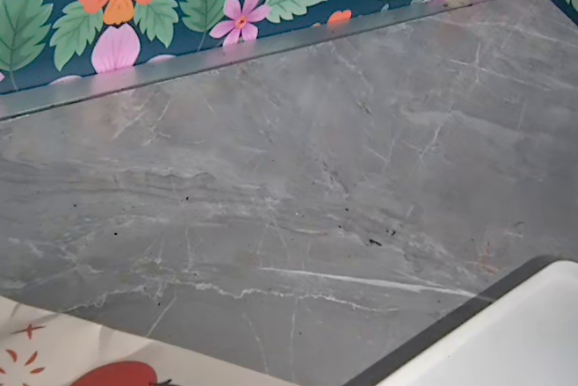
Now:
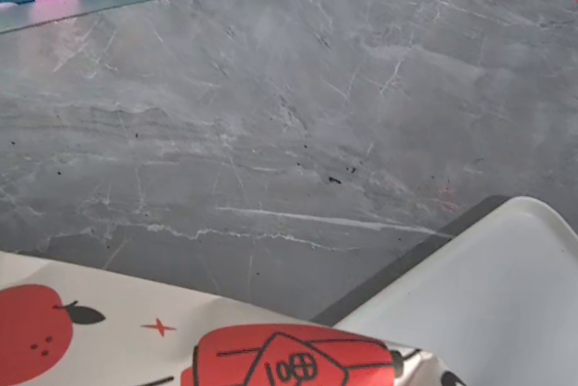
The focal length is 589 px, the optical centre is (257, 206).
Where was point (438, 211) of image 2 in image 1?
[479, 274]
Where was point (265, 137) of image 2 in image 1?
[308, 200]
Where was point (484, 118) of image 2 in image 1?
[524, 181]
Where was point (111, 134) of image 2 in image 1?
[163, 198]
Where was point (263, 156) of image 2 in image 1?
[305, 219]
